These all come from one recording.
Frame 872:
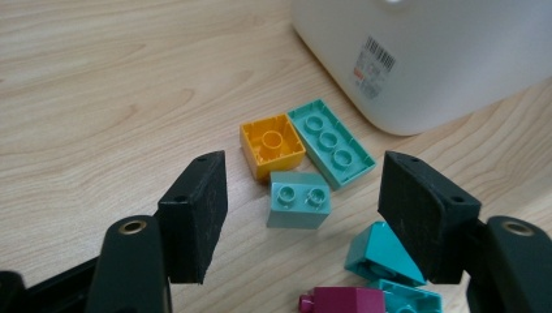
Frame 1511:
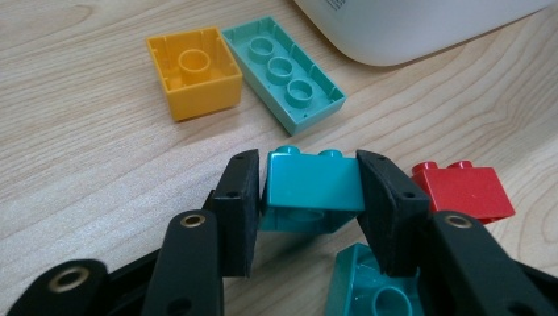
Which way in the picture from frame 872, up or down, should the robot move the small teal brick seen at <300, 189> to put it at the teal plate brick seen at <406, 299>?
down
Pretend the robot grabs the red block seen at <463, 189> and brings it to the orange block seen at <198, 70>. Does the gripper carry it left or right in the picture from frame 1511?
left
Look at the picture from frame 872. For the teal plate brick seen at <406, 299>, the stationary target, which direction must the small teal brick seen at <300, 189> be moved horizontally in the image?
right
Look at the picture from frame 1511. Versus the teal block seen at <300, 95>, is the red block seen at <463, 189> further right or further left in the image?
right
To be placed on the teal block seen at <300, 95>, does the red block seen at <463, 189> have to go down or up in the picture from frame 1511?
up
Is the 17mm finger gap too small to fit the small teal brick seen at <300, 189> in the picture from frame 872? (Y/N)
Y
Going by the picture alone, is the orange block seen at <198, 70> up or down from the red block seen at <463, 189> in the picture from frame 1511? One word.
up
